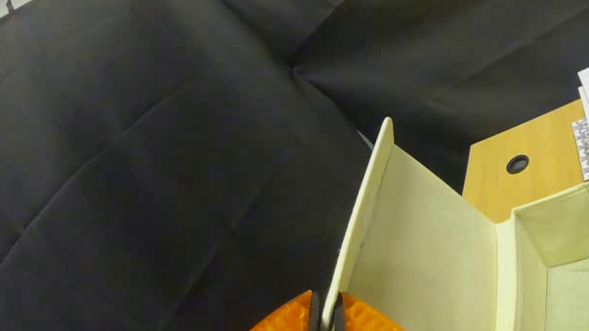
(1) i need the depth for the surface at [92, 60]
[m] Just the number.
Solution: 0.592
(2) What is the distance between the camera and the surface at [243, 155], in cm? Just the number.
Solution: 72.6
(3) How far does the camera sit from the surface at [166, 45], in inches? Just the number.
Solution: 28.0
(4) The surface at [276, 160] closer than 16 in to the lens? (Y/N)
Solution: N
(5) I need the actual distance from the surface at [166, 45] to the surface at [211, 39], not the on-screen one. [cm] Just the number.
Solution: 13.4
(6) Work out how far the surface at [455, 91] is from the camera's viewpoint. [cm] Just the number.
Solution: 73.4
